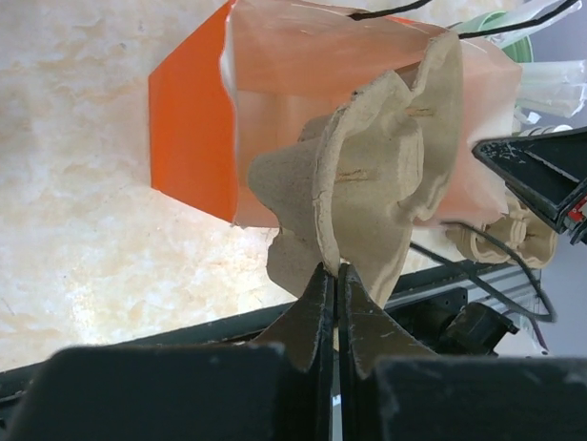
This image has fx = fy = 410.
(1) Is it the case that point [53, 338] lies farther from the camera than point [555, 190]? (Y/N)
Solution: Y
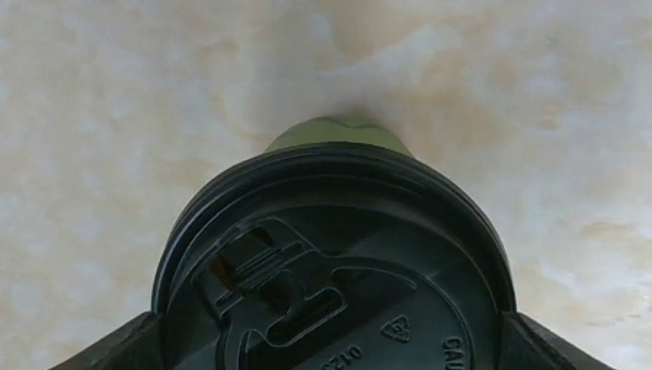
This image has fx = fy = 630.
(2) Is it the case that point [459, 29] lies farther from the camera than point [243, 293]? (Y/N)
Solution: Y
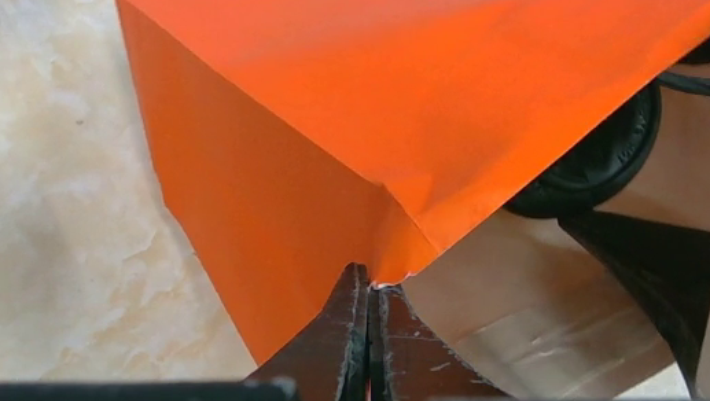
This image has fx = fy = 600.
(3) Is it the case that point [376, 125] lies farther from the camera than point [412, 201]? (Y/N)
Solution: Y
